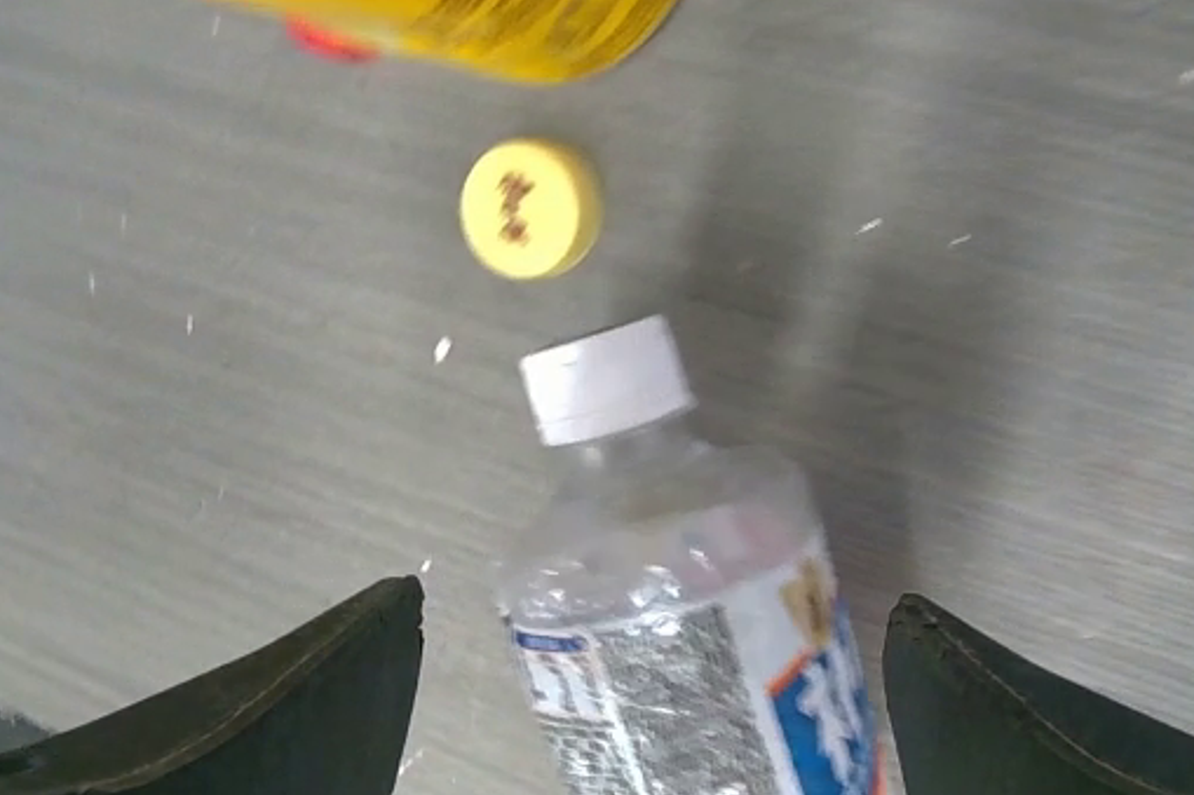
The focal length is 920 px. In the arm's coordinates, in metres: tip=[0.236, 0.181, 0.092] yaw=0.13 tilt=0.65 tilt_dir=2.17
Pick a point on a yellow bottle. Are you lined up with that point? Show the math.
Yellow bottle: pixel (550, 8)
Spot straight below the gripper: (671, 578)
Offset right in the picture ≈ -0.026 m
Offset up in the picture ≈ 0.093 m
Picture right, in the arm's axes = (cos(yaw), sin(yaw)) = (cos(0.13), sin(0.13)) = (0.992, 0.130)
Picture up, in the arm's axes = (-sin(yaw), cos(yaw)) = (-0.130, 0.992)
Move = offset right × picture right + offset up × picture up = -0.026 × (0.992, 0.130) + 0.093 × (-0.130, 0.992) = (-0.038, 0.089) m
Target = tip + move = (0.236, 0.181) + (-0.038, 0.089) = (0.198, 0.270) m
Length of the move = √((-0.038)² + 0.089²) = 0.097 m
Lined up (within 0.02 m)? 0.097 ≥ 0.02, so no
